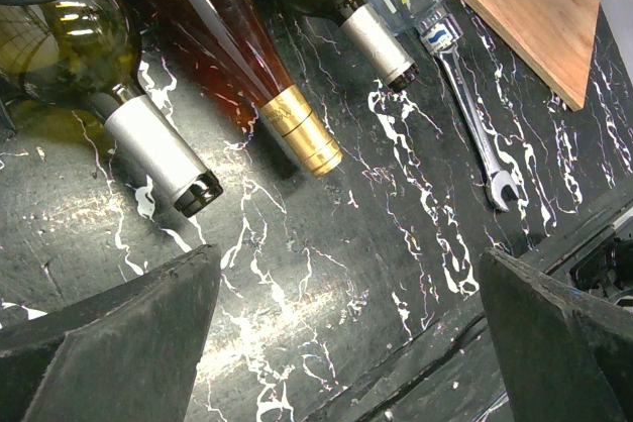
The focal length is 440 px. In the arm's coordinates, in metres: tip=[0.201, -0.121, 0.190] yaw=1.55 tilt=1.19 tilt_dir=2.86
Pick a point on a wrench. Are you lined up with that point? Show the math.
Wrench: pixel (441, 32)
Spot straight below the gripper: (204, 279)
Offset right in the image ≈ 0.167 m
Offset up in the image ≈ 0.214 m
Image right, in the arm's axes = (cos(yaw), sin(yaw)) = (cos(1.55), sin(1.55)) = (0.021, 1.000)
Image up, in the arm's axes = (-sin(yaw), cos(yaw)) = (-1.000, 0.021)
Move = offset right × image right + offset up × image up = 0.167 × (0.021, 1.000) + 0.214 × (-1.000, 0.021) = (-0.210, 0.171) m
Goal = tip + move = (0.201, -0.121) + (-0.210, 0.171) = (-0.009, 0.050) m
Length of the move = √((-0.210)² + 0.171²) = 0.271 m
Lined up (within 0.02 m)? 0.271 ≥ 0.02, so no
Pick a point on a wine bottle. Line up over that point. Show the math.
Wine bottle: pixel (61, 47)
Spot straight below the gripper: (204, 279)
Offset right in the image ≈ -0.097 m
Offset up in the image ≈ 0.106 m
Image right, in the arm's axes = (cos(yaw), sin(yaw)) = (cos(1.55), sin(1.55)) = (0.021, 1.000)
Image up, in the arm's axes = (-sin(yaw), cos(yaw)) = (-1.000, 0.021)
Move = offset right × image right + offset up × image up = -0.097 × (0.021, 1.000) + 0.106 × (-1.000, 0.021) = (-0.108, -0.095) m
Goal = tip + move = (0.201, -0.121) + (-0.108, -0.095) = (0.093, -0.216) m
Length of the move = √((-0.108)² + (-0.095)²) = 0.144 m
Lined up before moving (within 0.02 m)? 0.144 ≥ 0.02, so no
